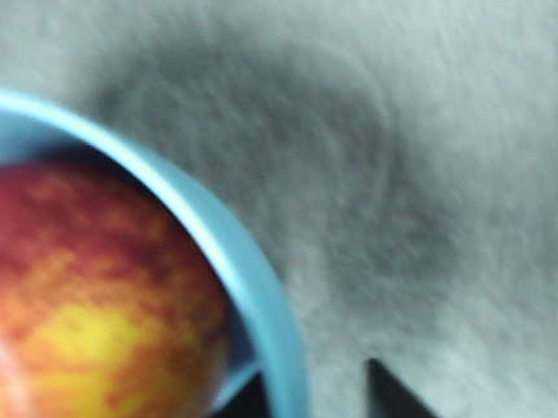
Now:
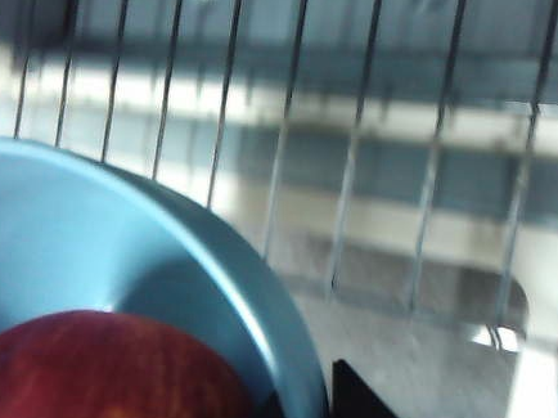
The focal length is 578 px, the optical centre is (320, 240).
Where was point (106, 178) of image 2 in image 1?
moved
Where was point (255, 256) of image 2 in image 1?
moved
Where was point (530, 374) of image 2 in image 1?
out of view
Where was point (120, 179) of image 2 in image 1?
moved
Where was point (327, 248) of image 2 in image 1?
out of view
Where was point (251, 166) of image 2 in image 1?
out of view
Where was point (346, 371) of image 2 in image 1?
on the gripper
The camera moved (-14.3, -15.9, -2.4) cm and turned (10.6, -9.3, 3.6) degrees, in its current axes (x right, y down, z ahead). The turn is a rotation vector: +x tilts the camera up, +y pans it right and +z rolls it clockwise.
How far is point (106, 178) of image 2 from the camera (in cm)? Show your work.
Match in image 1: it moved, so can't triangulate
Depth ≈ 8.7 cm
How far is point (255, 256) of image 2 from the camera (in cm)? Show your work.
Match in image 1: it moved, so can't triangulate
Depth ≈ 10.2 cm
